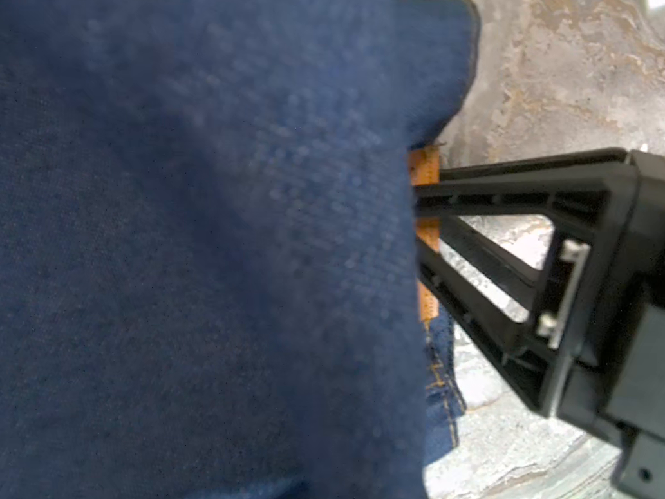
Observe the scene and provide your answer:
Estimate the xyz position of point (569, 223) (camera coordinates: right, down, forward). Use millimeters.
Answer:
(59, -6, 102)

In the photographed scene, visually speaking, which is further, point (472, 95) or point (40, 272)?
point (472, 95)

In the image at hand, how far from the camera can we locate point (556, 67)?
0.617 ft

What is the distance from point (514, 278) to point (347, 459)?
11.1 cm

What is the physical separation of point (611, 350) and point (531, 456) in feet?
0.576

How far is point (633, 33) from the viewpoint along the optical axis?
0.649ft

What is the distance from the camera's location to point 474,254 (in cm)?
17.1

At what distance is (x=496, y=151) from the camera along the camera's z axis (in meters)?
0.189

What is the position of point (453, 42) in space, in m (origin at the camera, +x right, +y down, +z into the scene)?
(0.036, -0.057, 0.121)

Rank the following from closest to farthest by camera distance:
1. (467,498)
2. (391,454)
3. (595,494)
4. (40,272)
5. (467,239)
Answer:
1. (391,454)
2. (40,272)
3. (467,239)
4. (467,498)
5. (595,494)

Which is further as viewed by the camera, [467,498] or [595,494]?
[595,494]

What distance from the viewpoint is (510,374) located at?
0.123 m

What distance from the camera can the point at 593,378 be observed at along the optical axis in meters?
0.107

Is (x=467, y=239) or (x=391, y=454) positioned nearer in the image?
(x=391, y=454)

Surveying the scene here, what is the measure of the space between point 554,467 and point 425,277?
191 millimetres

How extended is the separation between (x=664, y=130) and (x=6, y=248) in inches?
11.51

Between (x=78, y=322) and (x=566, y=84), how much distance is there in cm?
21.2

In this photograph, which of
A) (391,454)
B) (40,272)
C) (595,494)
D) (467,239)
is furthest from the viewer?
(595,494)

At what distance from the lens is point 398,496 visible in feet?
0.252

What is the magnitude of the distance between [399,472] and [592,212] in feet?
0.238

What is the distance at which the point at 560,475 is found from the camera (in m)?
0.260

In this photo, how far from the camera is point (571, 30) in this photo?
185 mm

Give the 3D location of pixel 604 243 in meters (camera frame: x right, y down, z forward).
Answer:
(0.065, -0.001, 0.097)
